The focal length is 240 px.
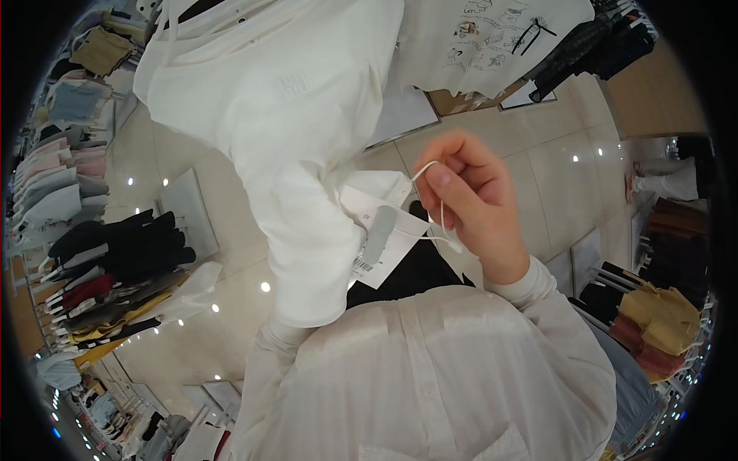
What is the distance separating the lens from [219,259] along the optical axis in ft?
4.621

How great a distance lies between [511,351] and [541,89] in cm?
100.5

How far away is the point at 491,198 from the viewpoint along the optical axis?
5.62 inches

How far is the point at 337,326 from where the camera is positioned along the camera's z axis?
0.796ft

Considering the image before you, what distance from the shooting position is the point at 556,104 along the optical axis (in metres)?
1.105

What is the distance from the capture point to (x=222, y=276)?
4.715 ft

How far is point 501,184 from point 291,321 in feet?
0.724

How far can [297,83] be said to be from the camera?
0.903 ft

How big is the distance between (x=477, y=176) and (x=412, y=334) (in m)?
0.163

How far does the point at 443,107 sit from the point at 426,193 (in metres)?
1.216

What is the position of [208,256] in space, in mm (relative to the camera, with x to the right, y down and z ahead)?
(-1119, 121, 1408)

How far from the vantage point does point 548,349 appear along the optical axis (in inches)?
6.33

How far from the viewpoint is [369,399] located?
166mm

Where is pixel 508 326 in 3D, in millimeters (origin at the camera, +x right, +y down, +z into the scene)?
(145, 87, 195)

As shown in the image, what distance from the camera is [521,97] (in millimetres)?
1105

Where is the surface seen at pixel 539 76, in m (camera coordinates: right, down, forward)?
(0.685, -0.642, 0.562)
